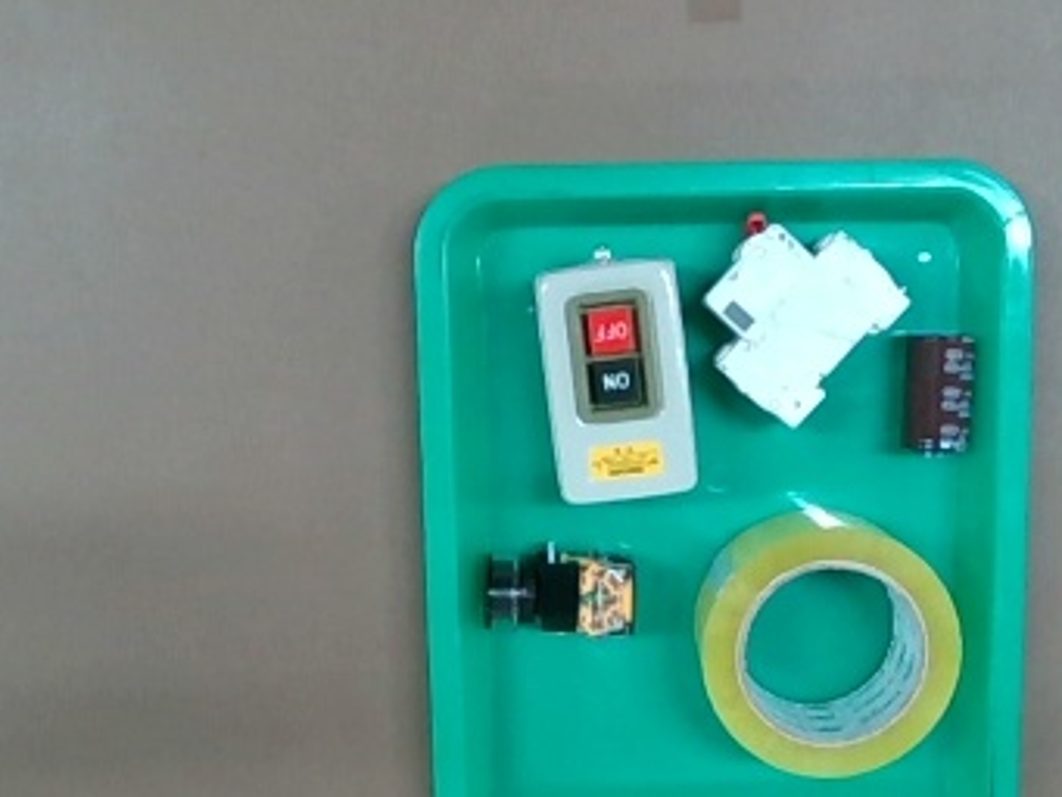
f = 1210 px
**Which is narrower in reality: the tape or the tray at x=593, y=786? Return JSON.**
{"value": "tape"}

**With respect to the tape at x=876, y=723, what is the relative position of the tray at x=593, y=786 along the camera's left/right, up/down and forward/back axes? Report lengths in cm. Positive means right and down and forward. Return JSON.**
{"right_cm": -12.3, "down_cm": 3.9, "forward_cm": 4.6}

